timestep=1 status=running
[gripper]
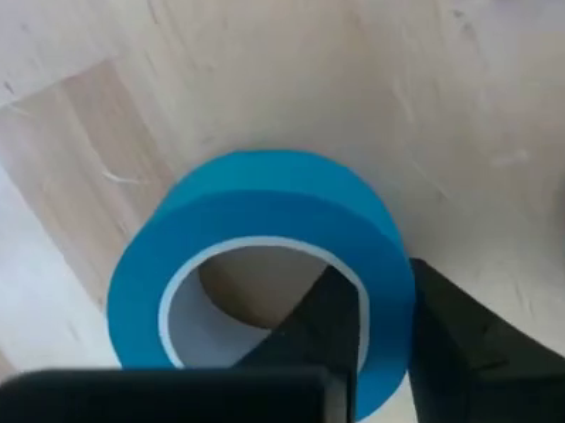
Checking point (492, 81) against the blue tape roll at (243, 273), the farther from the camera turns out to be the blue tape roll at (243, 273).
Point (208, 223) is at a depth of 8 cm.
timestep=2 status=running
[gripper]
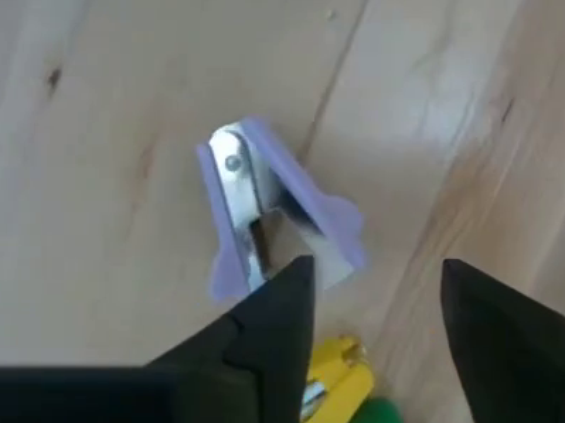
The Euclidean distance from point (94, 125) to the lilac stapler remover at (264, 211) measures 6 cm.
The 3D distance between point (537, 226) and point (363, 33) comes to 8 cm.
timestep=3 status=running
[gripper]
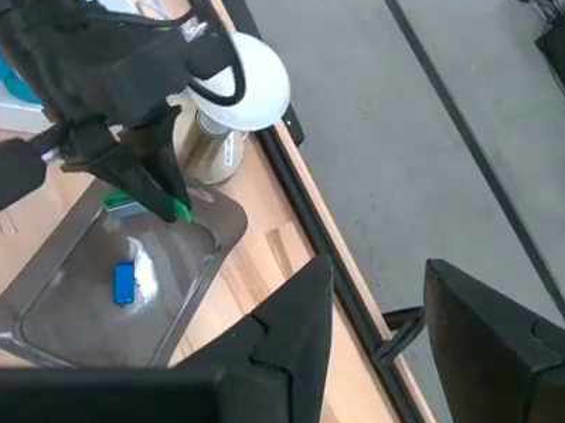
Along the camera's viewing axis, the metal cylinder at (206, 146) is 51 cm out.
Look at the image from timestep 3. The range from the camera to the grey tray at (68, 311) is 45 cm.
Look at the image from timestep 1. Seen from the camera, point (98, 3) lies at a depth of 10 cm.
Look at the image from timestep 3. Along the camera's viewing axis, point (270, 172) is 58 cm out.
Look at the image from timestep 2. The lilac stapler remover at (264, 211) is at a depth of 14 cm.
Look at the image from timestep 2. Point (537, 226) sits 14 cm from the camera.
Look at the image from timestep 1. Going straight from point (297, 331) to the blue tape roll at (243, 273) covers 5 cm.
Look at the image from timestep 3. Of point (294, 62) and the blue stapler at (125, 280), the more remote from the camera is point (294, 62).
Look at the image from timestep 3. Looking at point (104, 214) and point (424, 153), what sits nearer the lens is point (104, 214).
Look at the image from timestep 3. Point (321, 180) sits 168 cm from the camera.
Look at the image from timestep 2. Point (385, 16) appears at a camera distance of 13 cm.
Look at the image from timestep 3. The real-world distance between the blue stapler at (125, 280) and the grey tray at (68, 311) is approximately 6 cm.
